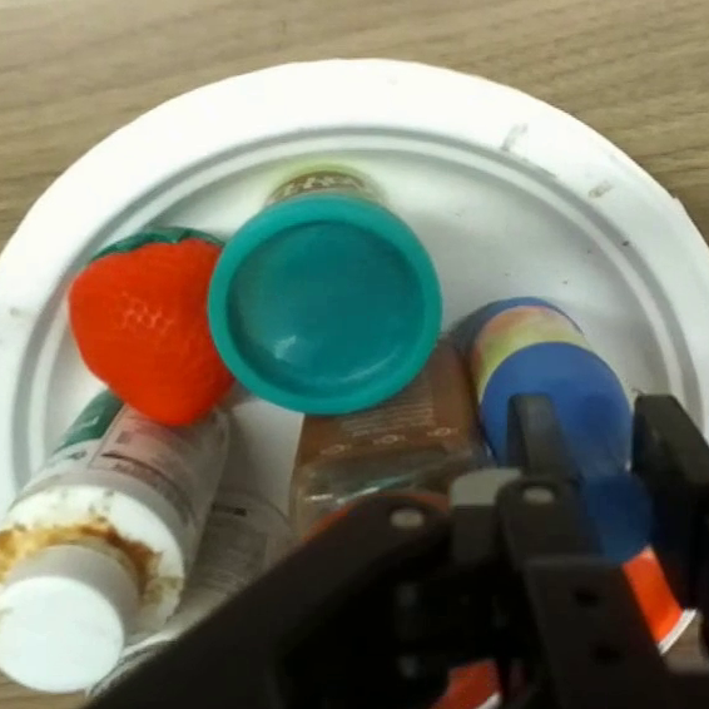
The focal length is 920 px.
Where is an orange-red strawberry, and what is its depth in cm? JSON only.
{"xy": [145, 332], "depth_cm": 21.3}
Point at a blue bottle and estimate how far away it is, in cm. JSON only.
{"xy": [560, 376], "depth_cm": 19.4}
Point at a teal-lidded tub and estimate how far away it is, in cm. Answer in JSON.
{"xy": [325, 302], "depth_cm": 20.1}
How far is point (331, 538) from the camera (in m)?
0.116
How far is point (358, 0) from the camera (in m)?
0.232
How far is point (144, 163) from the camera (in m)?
0.223
